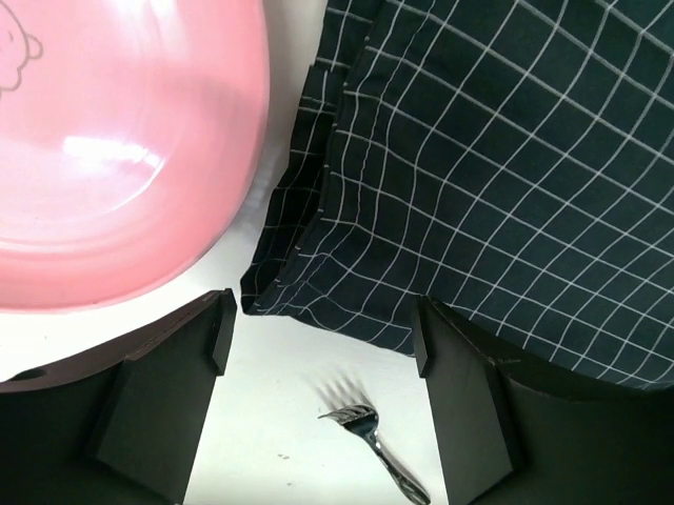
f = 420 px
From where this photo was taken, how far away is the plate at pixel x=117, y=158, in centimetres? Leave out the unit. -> 16.3
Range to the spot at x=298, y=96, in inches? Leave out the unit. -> 6.1
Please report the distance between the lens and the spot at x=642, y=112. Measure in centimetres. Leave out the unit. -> 16.3
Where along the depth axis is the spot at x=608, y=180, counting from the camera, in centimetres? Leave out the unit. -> 17.8
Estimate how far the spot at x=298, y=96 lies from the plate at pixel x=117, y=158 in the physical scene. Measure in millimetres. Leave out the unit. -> 76
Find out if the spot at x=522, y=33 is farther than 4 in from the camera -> yes
